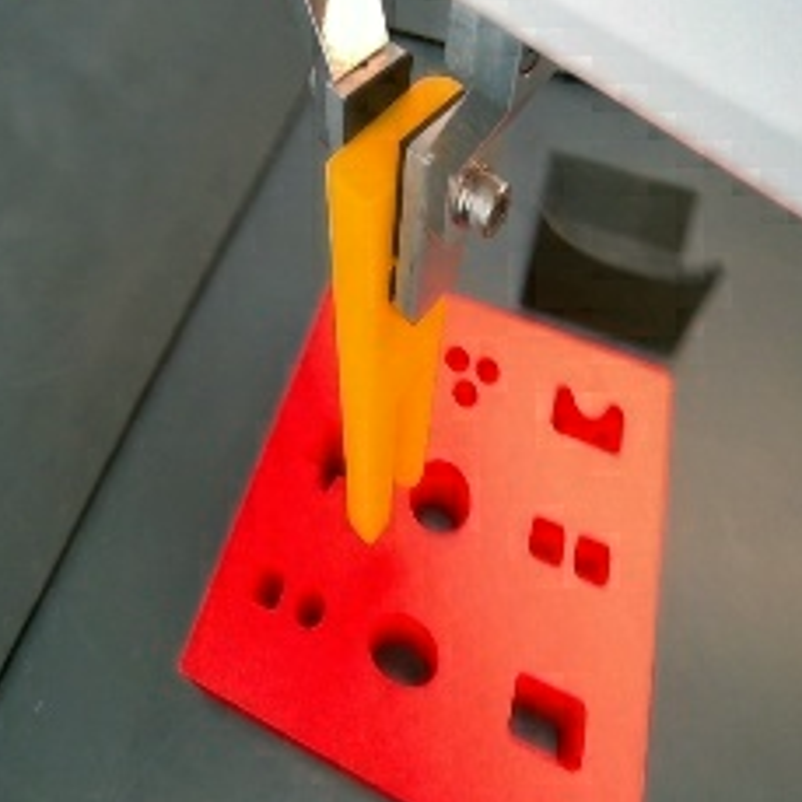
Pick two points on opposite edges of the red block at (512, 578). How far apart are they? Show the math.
True span ≈ 22.6 cm
Opposite edges: (253, 484), (652, 629)
Span in pixels = √((652 - 253)² + (629 - 484)²) = 425 px
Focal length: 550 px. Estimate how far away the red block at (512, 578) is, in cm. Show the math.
Distance from the camera = focal length · true span / span in pixels = 550 · 22.6 / 425 = 29.2 cm
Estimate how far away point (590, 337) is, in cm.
42.2
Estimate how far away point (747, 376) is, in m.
0.402
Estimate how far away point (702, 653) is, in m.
0.323
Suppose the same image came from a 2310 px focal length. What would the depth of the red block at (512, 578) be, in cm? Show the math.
Distance from the camera = focal length · true span / span in pixels = 2310 · 22.6 / 425 = 122.8 cm
